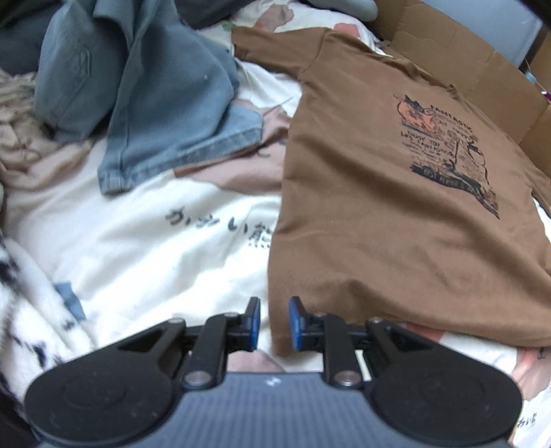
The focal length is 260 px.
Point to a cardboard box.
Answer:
(482, 75)

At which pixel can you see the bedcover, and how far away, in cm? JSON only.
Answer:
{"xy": [155, 248], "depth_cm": 18.3}

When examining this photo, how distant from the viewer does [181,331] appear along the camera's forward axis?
88 millimetres

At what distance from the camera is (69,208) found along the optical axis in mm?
185

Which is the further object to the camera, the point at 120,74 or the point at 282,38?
the point at 282,38

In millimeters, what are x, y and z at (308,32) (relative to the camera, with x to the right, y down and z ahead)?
(74, -436, 407)

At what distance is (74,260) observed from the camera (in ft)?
0.532

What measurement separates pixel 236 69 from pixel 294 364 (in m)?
0.361

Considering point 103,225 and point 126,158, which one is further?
point 126,158

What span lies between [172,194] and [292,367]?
0.162m

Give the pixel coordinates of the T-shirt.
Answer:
(395, 192)

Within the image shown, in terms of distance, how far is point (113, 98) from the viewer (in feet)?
0.646

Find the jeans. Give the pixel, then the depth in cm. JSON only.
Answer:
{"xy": [155, 103], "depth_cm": 22.3}

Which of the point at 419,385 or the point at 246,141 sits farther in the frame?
the point at 246,141

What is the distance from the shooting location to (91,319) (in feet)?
0.474

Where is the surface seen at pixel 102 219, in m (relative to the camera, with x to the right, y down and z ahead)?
(-0.147, -0.016, 0.182)

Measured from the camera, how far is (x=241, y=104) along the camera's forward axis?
0.907ft

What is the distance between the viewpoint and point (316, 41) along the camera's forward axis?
0.399 meters

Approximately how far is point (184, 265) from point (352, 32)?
61.1cm

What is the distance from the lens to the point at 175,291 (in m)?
0.171

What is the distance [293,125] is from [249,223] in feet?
0.423
